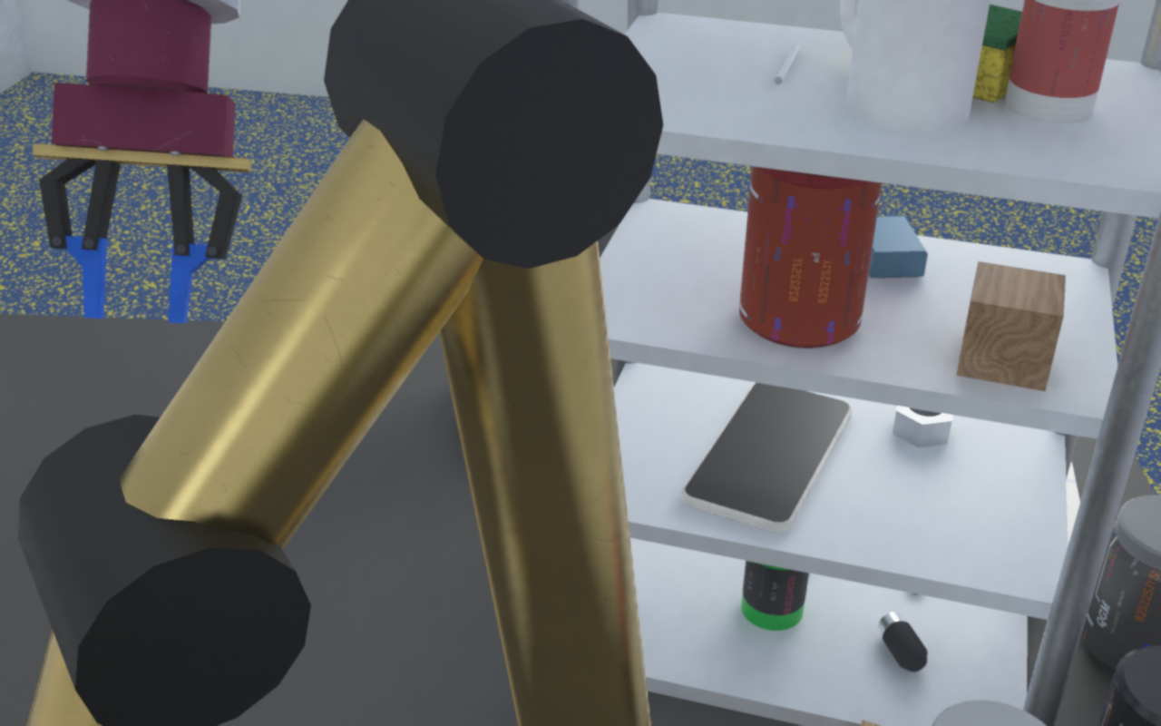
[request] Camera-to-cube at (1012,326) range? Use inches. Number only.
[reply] 29.0
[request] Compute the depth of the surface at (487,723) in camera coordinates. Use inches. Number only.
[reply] 35.9
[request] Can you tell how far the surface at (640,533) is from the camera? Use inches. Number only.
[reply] 34.0
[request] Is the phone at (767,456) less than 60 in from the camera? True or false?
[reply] True
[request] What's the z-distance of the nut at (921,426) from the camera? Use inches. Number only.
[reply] 36.4
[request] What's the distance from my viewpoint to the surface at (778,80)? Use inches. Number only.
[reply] 30.4
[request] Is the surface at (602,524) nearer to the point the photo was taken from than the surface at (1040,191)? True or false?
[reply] True
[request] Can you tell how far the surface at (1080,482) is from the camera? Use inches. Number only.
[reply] 45.2
